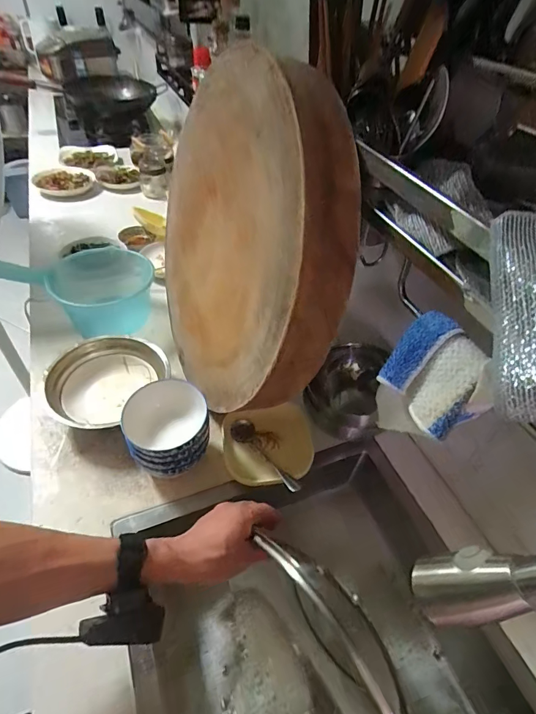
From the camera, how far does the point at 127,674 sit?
42.8 cm

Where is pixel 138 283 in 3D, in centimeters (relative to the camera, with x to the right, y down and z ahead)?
(-31.6, -18.0, 94.9)

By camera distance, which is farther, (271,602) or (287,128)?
(271,602)

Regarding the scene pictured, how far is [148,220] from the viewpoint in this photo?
1.140 meters

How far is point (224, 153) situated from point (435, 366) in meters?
0.409

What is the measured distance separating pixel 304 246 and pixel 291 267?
27mm

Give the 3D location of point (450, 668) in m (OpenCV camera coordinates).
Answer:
(0.271, 0.463, 0.578)

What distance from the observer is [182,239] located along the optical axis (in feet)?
2.396

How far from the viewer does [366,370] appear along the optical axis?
672mm

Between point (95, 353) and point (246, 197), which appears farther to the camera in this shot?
point (95, 353)

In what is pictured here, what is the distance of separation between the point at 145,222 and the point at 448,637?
1179 millimetres

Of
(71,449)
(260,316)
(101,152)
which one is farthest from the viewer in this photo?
(101,152)

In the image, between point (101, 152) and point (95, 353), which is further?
point (101, 152)

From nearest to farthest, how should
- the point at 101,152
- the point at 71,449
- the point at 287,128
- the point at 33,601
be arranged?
the point at 33,601
the point at 287,128
the point at 71,449
the point at 101,152

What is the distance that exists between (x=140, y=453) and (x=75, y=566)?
0.178 meters

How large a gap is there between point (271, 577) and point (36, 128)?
275.9cm

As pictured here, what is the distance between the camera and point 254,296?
1.569ft

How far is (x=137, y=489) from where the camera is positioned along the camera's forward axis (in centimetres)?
59.0

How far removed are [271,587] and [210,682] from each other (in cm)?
14.1

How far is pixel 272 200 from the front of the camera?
16.55 inches

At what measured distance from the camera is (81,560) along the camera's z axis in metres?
0.356

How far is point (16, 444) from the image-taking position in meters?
1.599

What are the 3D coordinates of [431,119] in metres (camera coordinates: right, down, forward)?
(0.179, -0.260, 0.425)
